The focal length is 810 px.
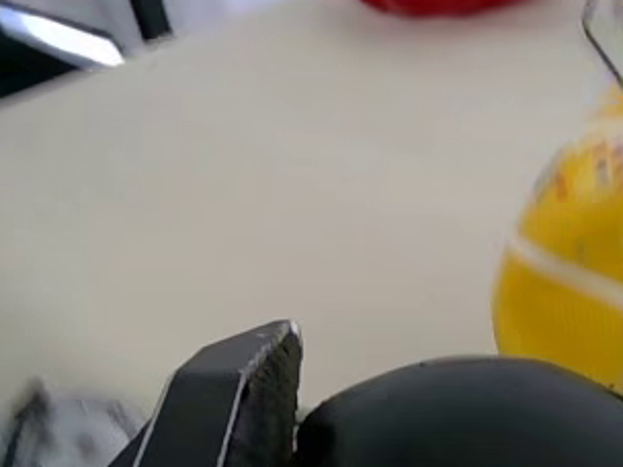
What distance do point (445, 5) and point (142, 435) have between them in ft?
2.374

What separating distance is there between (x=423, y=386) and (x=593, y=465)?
0.064ft

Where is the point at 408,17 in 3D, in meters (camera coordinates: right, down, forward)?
(0.095, -0.209, 0.792)

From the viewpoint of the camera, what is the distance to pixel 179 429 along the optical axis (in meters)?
0.071

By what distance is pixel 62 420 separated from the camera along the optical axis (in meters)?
0.271

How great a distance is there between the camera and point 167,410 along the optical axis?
7.3 centimetres

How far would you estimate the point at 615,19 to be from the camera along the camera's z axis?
68.5 centimetres

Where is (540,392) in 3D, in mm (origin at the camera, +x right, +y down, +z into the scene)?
(23, 16, 79)

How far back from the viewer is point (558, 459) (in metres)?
0.070

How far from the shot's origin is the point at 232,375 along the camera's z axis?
0.254ft

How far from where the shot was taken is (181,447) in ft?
0.226

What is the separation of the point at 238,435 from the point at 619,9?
70.1 cm

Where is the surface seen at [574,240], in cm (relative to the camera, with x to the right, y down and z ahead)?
(8.6, 0.2, 25.5)

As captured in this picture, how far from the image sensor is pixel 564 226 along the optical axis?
10.11 inches

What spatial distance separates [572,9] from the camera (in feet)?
2.410
